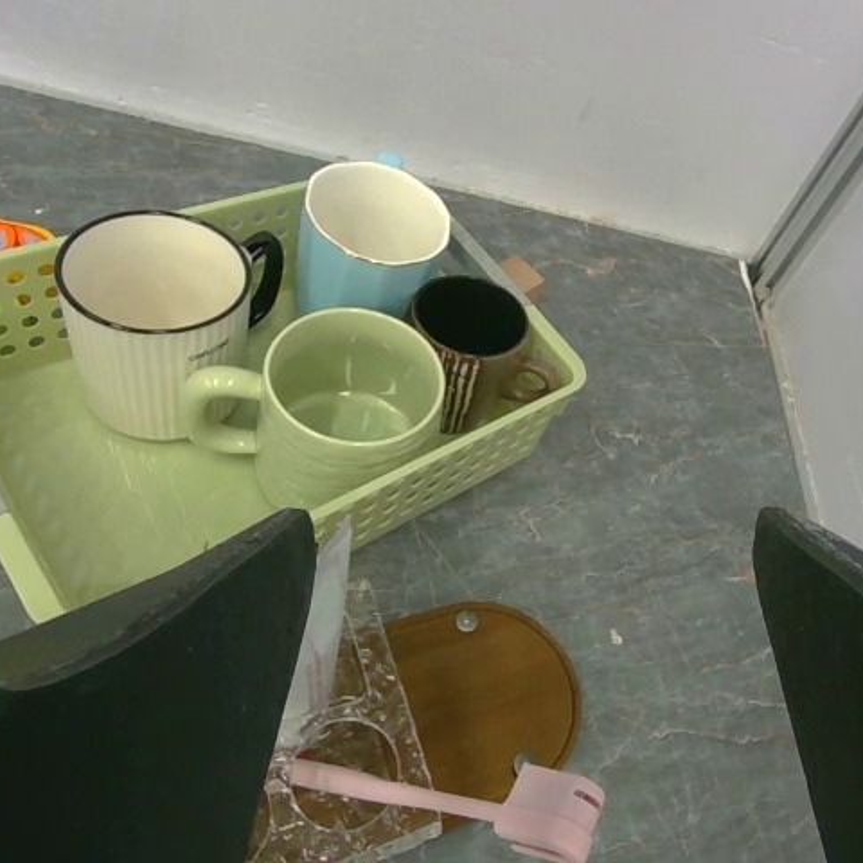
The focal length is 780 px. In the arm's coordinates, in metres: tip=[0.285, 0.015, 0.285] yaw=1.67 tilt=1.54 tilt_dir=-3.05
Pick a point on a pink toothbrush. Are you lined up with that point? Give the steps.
Pink toothbrush: pixel (547, 813)
Spot straight below the gripper: (407, 756)
Error right in the image ≈ 0.032 m
Error up in the image ≈ -0.030 m
Image right, in the arm's axes = (cos(yaw), sin(yaw)) = (cos(1.67), sin(1.67)) = (-0.099, 0.995)
Image up, in the arm's axes = (-sin(yaw), cos(yaw)) = (-0.995, -0.099)
Move = error right × image right + error up × image up = 0.032 × (-0.099, 0.995) + (-0.030) × (-0.995, -0.099) = (0.027, 0.035) m
Target = tip + move = (0.285, 0.015) + (0.027, 0.035) = (0.312, 0.050) m
Length of the move = √(0.027² + 0.035²) = 0.044 m
Lined up (within 0.02 m)? 0.044 ≥ 0.02, so no
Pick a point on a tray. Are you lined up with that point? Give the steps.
Tray: pixel (103, 504)
Spot straight below the gripper: (407, 756)
Error right in the image ≈ -0.162 m
Error up in the image ≈ 0.141 m
Image right, in the arm's axes = (cos(yaw), sin(yaw)) = (cos(1.67), sin(1.67)) = (-0.099, 0.995)
Image up, in the arm's axes = (-sin(yaw), cos(yaw)) = (-0.995, -0.099)
Move = error right × image right + error up × image up = -0.162 × (-0.099, 0.995) + 0.141 × (-0.995, -0.099) = (-0.124, -0.175) m
Target = tip + move = (0.285, 0.015) + (-0.124, -0.175) = (0.161, -0.160) m
Length of the move = √((-0.124)² + (-0.175)²) = 0.214 m
Lined up (within 0.02 m)? 0.214 ≥ 0.02, so no
